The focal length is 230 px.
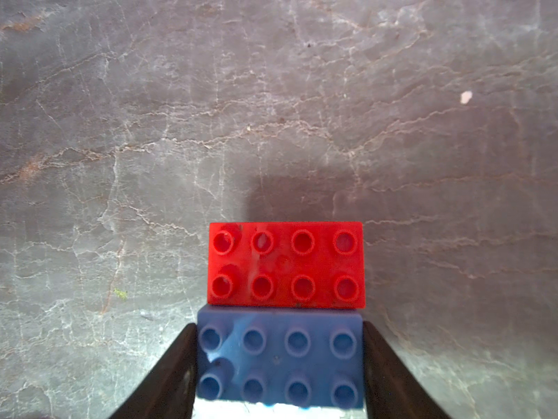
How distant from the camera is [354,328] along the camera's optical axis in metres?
0.085

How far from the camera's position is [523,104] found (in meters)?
0.125

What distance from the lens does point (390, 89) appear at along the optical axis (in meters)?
0.134

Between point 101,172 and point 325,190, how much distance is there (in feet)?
0.461

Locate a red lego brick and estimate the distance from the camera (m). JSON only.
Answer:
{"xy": [286, 265], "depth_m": 0.093}

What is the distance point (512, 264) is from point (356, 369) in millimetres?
104

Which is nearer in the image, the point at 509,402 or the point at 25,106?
the point at 509,402

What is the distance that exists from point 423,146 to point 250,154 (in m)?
0.098

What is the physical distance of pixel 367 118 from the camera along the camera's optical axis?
0.439 feet

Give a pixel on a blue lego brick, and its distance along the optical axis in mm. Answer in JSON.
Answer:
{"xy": [279, 357], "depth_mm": 86}

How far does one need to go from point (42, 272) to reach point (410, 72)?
0.250 m

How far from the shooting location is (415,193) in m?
0.128

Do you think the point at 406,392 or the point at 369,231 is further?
the point at 369,231

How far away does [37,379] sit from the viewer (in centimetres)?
14.3

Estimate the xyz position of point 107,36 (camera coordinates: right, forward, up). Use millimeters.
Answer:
(-116, 156, 109)

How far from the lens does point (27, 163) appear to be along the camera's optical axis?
155mm

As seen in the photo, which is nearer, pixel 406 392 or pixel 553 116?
pixel 406 392

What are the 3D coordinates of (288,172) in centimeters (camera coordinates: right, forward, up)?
(0.6, 13.6, 2.0)

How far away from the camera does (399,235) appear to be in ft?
0.417
